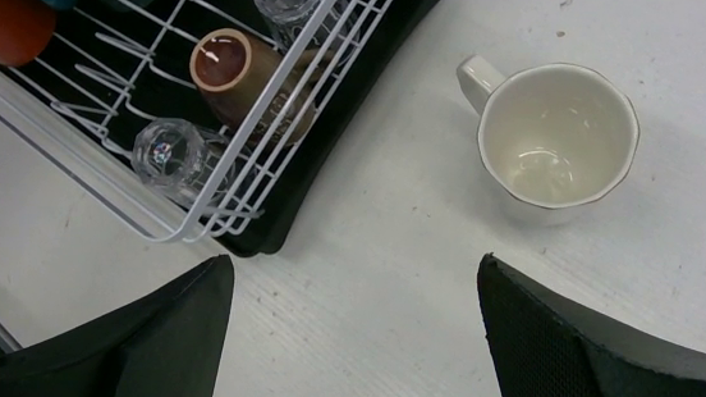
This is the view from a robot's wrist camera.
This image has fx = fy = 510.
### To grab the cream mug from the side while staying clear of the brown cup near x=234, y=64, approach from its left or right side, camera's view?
right

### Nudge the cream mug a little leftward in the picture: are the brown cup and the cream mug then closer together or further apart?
closer together

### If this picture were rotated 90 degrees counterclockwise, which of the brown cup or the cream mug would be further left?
the brown cup

